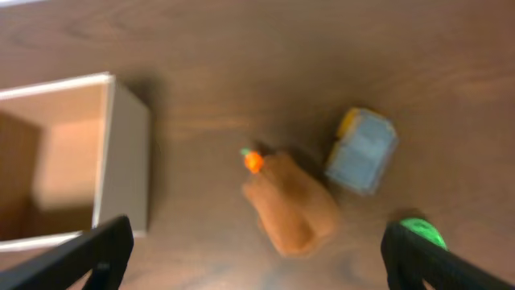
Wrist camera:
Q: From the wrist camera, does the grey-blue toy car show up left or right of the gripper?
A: right
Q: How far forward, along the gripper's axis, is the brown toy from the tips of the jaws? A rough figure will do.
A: about 14 cm
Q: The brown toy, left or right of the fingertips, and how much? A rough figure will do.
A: right 4 cm
